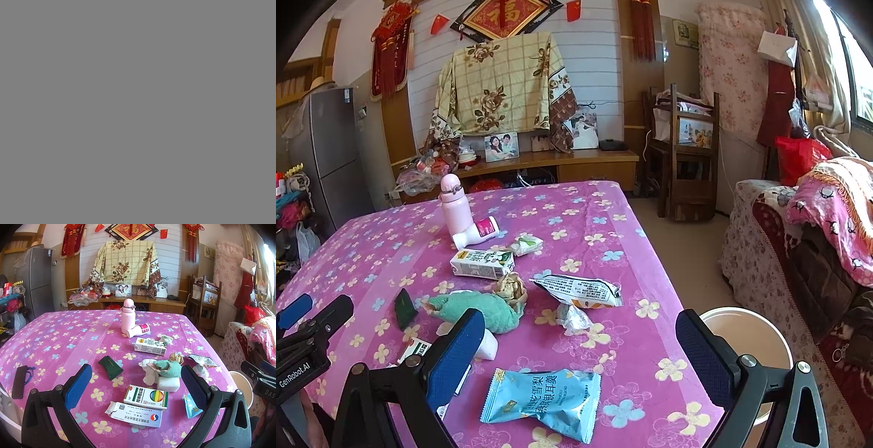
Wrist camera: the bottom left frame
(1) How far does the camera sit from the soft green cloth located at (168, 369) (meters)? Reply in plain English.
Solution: In this image, the depth of the soft green cloth located at (168, 369) is roughly 0.226 m.
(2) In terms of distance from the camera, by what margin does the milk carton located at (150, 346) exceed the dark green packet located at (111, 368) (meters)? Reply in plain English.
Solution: The camera's distance to the milk carton located at (150, 346) is greater than its distance to the dark green packet located at (111, 368) by 0.086 m.
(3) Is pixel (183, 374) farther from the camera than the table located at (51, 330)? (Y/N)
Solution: N
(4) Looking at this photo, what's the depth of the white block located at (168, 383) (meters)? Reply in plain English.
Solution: The white block located at (168, 383) is at a depth of 0.243 m.
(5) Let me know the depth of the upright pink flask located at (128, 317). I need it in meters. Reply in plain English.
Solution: The image puts the upright pink flask located at (128, 317) at a depth of 0.477 m.
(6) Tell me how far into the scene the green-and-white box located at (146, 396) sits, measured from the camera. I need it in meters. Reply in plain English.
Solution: Measured from the camera, the green-and-white box located at (146, 396) is 0.224 m away.
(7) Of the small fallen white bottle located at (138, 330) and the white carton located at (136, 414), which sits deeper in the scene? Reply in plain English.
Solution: For the small fallen white bottle located at (138, 330) versus the white carton located at (136, 414), the deeper object is the small fallen white bottle.
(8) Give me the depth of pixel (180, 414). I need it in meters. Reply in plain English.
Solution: Looking through the camera, pixel (180, 414) is about 0.197 m away.
